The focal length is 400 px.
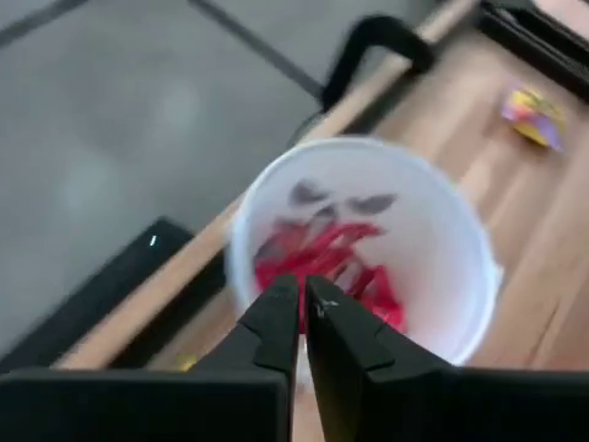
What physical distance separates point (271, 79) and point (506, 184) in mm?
1261

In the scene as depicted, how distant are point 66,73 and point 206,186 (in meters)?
0.67

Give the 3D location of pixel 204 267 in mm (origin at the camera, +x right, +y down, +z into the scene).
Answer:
(-69, 35, 299)

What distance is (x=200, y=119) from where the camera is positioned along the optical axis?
1383 millimetres

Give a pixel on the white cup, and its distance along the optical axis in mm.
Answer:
(365, 251), 306 mm

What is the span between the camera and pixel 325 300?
0.282ft

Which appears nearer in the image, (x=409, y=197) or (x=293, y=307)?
(x=293, y=307)

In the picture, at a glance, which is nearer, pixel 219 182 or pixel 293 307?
pixel 293 307

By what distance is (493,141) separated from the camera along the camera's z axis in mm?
431

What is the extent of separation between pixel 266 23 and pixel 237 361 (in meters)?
1.80

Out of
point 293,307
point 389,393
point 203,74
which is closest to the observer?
point 389,393

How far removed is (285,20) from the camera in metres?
1.68

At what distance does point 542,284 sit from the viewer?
1.216 ft

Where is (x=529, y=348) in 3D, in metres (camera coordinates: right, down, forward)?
(0.195, 0.106, 0.342)

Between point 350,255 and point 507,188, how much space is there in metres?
0.21

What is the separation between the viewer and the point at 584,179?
435mm

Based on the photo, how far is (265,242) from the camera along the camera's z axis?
0.28m

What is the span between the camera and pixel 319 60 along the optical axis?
5.299ft
